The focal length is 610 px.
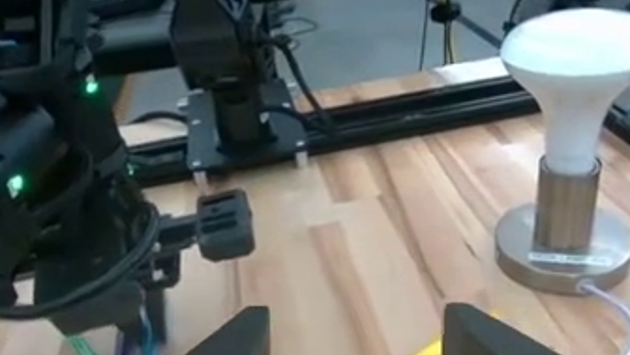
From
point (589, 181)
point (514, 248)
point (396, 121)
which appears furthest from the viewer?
point (396, 121)

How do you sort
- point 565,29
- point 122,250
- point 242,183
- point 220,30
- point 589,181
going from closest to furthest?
point 122,250, point 565,29, point 589,181, point 220,30, point 242,183

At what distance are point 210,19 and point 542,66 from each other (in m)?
0.305

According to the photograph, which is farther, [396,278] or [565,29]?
[396,278]

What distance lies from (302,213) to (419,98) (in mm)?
233

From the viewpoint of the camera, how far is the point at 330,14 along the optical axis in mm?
3922

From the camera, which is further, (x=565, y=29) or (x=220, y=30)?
(x=220, y=30)

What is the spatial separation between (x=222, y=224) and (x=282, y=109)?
0.326m

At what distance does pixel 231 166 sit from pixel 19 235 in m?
0.365

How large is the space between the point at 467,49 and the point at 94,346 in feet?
10.163

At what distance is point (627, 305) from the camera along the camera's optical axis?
40.6 cm

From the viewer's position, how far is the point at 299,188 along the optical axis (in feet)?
1.959

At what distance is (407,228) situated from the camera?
0.517m

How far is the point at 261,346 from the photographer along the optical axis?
3.43 inches

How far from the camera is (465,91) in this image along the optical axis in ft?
2.327

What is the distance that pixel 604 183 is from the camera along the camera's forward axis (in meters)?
0.538

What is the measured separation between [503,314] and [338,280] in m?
0.124

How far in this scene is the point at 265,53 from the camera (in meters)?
0.620

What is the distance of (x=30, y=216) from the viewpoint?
267mm

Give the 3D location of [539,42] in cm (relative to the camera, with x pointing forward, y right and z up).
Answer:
(38.1, 13.7, 8.2)

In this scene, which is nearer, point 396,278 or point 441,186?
point 396,278

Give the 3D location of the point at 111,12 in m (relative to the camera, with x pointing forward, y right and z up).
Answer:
(0.996, -0.329, 0.265)

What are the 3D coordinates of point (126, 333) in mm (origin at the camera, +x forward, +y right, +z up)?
(435, -139, -114)
